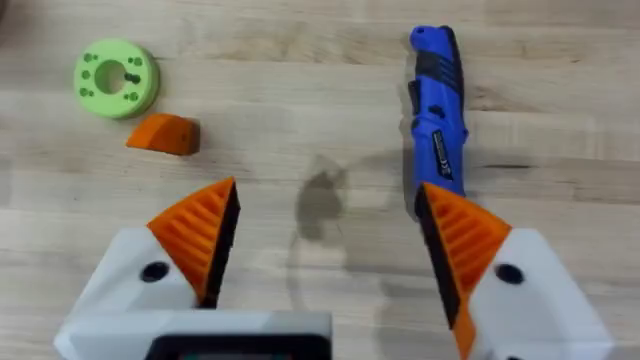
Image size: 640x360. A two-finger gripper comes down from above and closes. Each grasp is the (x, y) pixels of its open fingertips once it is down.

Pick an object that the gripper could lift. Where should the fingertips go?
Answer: [[121, 80], [126, 34]]

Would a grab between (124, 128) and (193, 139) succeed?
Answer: Yes

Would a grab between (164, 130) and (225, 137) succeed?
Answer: No

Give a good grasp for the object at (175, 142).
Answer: [[155, 102], [163, 166]]

